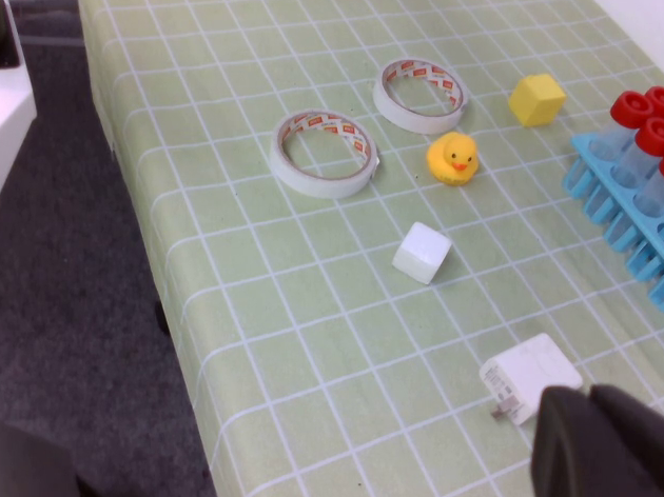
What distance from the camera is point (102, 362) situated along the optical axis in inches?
48.31

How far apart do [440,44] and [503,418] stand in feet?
1.405

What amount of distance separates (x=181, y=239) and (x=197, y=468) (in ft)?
2.536

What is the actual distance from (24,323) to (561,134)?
3.467 ft

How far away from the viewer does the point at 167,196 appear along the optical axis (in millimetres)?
520

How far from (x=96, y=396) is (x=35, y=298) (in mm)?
255

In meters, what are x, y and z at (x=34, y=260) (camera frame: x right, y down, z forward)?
(-0.622, 0.025, 1.333)

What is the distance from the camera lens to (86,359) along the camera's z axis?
1.226m

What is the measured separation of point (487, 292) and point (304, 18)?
0.366m

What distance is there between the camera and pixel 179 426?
1181 mm

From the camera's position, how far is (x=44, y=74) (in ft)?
5.426

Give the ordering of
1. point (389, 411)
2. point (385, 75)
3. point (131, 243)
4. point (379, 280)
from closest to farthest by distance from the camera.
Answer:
point (389, 411)
point (379, 280)
point (385, 75)
point (131, 243)

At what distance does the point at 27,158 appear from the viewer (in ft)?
4.869

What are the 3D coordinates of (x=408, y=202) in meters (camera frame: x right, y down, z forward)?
(0.068, -0.041, 0.564)

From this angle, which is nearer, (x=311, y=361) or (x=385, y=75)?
(x=311, y=361)

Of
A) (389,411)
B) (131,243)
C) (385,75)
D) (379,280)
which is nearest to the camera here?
(389,411)

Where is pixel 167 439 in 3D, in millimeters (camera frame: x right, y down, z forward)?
(-301, 350, 1164)

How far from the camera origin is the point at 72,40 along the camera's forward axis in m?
1.753

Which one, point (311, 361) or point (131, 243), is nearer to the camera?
point (311, 361)

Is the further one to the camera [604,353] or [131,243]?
[131,243]

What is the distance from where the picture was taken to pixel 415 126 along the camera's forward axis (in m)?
0.614

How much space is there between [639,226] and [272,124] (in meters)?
0.331

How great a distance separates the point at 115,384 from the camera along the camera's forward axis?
120.6 cm
